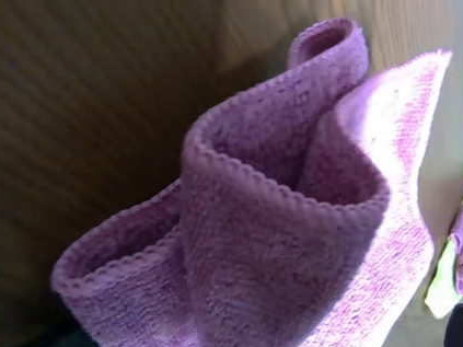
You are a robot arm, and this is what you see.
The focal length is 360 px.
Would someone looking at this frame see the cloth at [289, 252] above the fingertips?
Yes.
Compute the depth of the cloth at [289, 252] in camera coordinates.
7.3 cm from the camera.
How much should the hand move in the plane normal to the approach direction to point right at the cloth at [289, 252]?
I'd say 0.5 cm right and 3.0 cm up.
